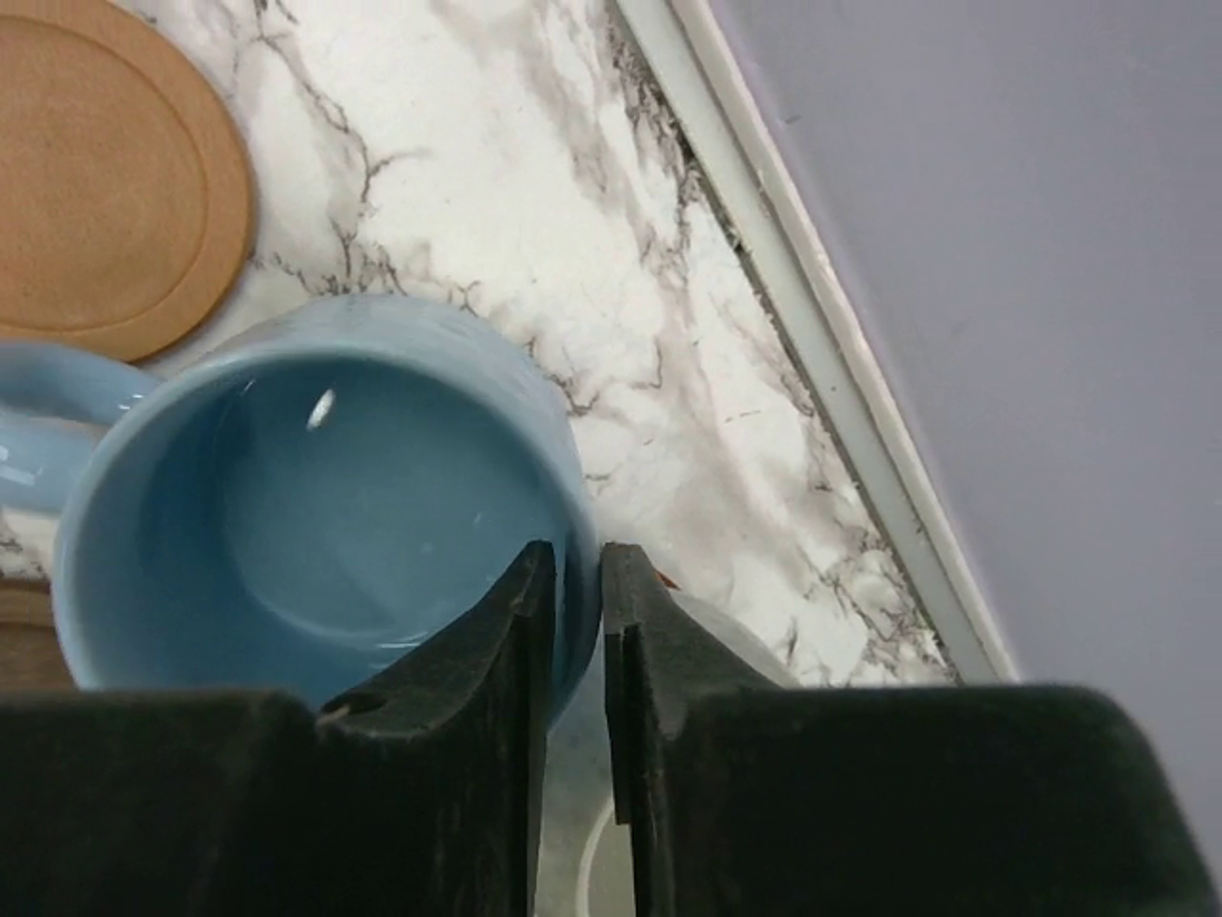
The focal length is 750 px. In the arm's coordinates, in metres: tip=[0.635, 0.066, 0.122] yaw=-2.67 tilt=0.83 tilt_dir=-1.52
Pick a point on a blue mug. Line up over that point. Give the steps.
Blue mug: at (287, 511)
Where the gripper would land: (528, 522)
Offset right in the image ≈ -0.052 m
Offset up in the image ≈ 0.004 m
Image right, in the arm's axes = (cos(yaw), sin(yaw)) = (cos(-2.67), sin(-2.67)) = (-0.891, -0.454)
Image up, in the arm's axes = (-sin(yaw), cos(yaw)) = (0.454, -0.891)
Move = offset right * image right + offset up * image up = -0.052 * (-0.891, -0.454) + 0.004 * (0.454, -0.891) = (0.048, 0.020) m
Goal = tip + move = (0.635, 0.066) + (0.048, 0.020) = (0.683, 0.086) m
Distance to move = sqrt(0.048^2 + 0.020^2) = 0.052 m
Lined up to begin with (within 0.02 m)? 0.052 >= 0.02, so no
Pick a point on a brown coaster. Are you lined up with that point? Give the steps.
Brown coaster: at (125, 172)
Where the gripper would land: (528, 522)
Offset right in the image ≈ -0.083 m
Offset up in the image ≈ 0.083 m
Image right, in the arm's axes = (cos(yaw), sin(yaw)) = (cos(-2.67), sin(-2.67)) = (-0.891, -0.454)
Image up, in the arm's axes = (-sin(yaw), cos(yaw)) = (0.454, -0.891)
Move = offset right * image right + offset up * image up = -0.083 * (-0.891, -0.454) + 0.083 * (0.454, -0.891) = (0.112, -0.036) m
Goal = tip + move = (0.635, 0.066) + (0.112, -0.036) = (0.747, 0.030) m
Distance to move = sqrt(0.112^2 + (-0.036)^2) = 0.118 m
Lined up (within 0.02 m)? 0.118 >= 0.02, so no
